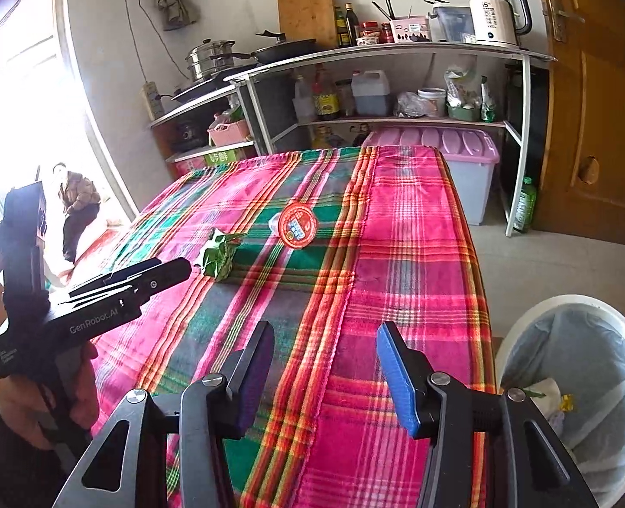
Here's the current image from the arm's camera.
**Question:** depth of pixel (153, 135)
**Answer:** Somewhere near 1.191m.

**Question:** pixel (303, 366) or pixel (491, 191) nearer to camera
**Answer:** Pixel (303, 366), I think.

**Question:** How far off is pixel (283, 334) from pixel (303, 366)?
**Answer:** Close to 0.033m.

**Question:** I wonder if pixel (444, 351) is further away from the camera than pixel (283, 334).
**Answer:** no

**Question:** Which one is more in the foreground, pixel (197, 151) or pixel (381, 74)?
**Answer:** Pixel (381, 74) is nearer the lens.

**Question:** distance pixel (444, 351) and pixel (491, 191)
**Answer:** My estimate is 1.256m.

**Question:** distance pixel (381, 74) and pixel (197, 151)
**Answer:** I'd say 0.965m.

